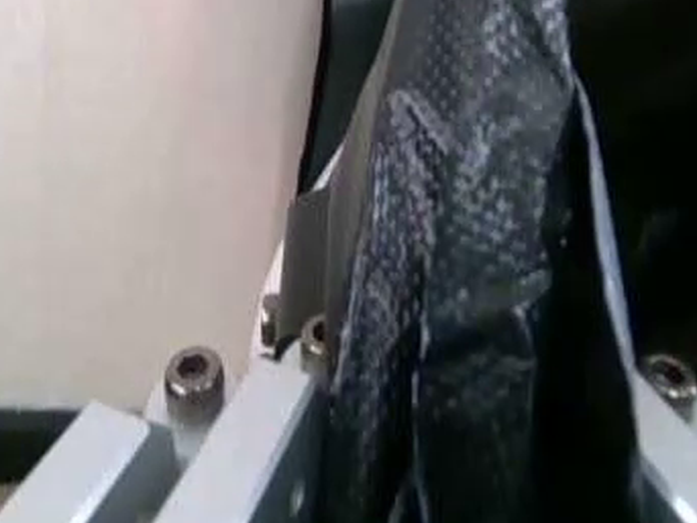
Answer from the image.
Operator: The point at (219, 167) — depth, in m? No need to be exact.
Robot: 0.39m
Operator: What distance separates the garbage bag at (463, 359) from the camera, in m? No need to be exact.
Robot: 0.08m
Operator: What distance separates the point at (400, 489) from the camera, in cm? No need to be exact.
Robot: 8cm
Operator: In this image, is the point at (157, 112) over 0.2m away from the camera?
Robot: Yes
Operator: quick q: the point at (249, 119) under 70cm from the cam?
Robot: Yes
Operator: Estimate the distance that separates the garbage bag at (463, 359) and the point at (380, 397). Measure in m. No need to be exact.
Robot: 0.01m
